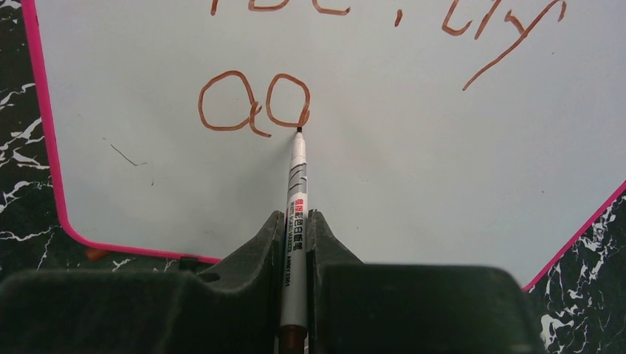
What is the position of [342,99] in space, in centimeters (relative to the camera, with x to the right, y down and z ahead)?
(1.7, -4.9, 19.5)

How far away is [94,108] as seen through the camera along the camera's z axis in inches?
7.23

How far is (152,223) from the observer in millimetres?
233

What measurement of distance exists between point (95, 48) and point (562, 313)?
50.9cm

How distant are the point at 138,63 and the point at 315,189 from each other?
0.13 meters

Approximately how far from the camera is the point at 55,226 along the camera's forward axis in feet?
0.84

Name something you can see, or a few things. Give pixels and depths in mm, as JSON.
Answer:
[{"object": "grey marker", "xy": [295, 192], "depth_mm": 156}]

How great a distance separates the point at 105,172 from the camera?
20.6 cm

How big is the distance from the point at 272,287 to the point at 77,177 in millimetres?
185

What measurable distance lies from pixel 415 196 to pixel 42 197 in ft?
0.98

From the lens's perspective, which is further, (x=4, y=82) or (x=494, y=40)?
(x=4, y=82)

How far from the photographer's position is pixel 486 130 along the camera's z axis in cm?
21.5

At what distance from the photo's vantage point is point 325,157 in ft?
0.71

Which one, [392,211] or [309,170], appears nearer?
[309,170]

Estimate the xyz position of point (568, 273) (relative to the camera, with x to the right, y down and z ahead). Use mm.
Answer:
(315, 115, 391)

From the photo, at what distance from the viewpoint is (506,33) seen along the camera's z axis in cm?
18.2

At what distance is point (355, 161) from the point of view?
0.22 meters

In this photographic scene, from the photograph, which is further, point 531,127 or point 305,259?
point 531,127
